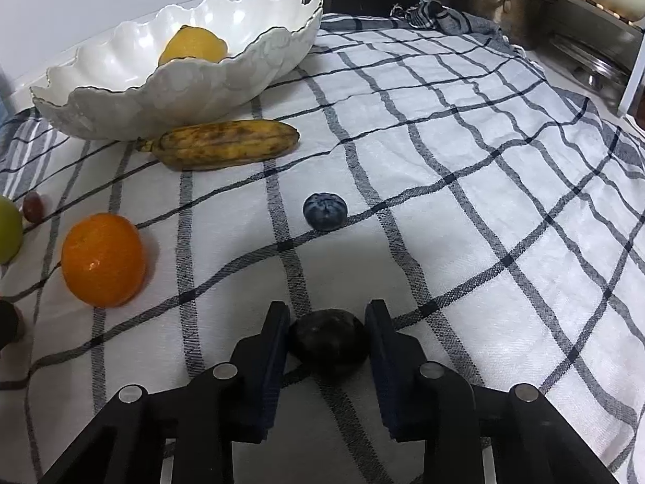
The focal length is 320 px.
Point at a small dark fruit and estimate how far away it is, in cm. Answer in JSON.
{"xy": [328, 341], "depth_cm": 10.4}
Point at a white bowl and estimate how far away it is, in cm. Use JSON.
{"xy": [111, 93], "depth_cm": 14.4}
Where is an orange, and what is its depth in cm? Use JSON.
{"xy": [102, 253], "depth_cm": 11.3}
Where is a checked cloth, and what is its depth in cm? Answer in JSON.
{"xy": [520, 234], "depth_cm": 15.5}
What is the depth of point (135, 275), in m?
0.126
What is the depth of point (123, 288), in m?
0.121
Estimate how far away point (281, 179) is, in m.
0.183
